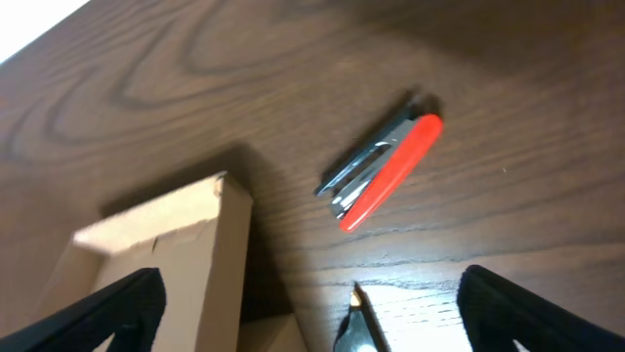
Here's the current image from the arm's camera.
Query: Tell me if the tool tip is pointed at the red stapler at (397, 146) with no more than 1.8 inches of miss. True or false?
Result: false
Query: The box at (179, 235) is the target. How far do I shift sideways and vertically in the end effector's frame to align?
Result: 12.3 centimetres left and 10.2 centimetres down
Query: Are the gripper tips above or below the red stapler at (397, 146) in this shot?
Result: below
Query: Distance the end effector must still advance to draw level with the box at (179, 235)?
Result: 17.2 centimetres
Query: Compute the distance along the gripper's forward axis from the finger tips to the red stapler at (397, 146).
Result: 13.2 centimetres
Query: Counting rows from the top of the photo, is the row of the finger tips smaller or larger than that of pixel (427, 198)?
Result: larger
